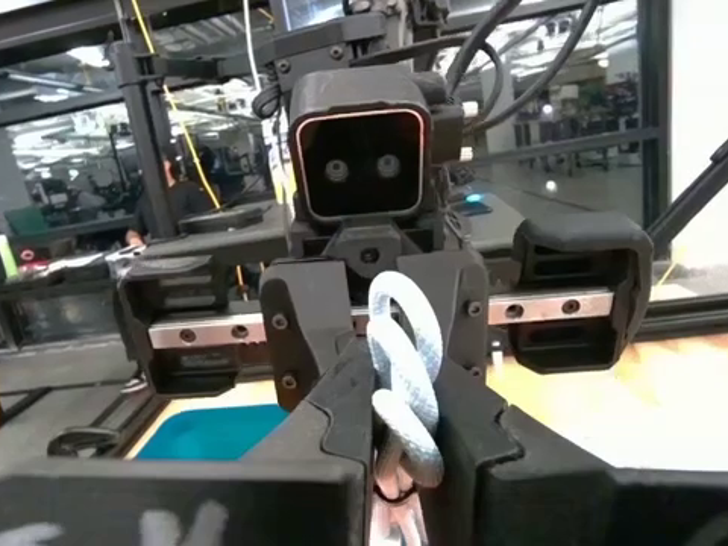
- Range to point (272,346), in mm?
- About 169 millimeters
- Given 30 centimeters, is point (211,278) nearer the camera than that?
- Yep
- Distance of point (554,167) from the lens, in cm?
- About 329.2 centimeters
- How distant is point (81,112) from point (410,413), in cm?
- About 387.2 centimeters
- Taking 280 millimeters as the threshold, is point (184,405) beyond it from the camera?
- Yep
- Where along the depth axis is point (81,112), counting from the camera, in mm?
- About 3229 millimeters
